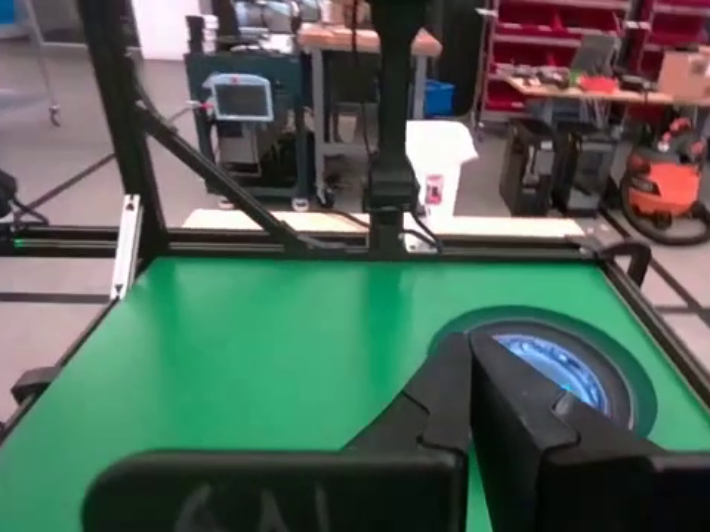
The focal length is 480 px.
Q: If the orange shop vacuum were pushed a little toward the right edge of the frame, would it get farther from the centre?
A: yes
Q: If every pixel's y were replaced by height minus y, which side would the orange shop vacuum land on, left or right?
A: right
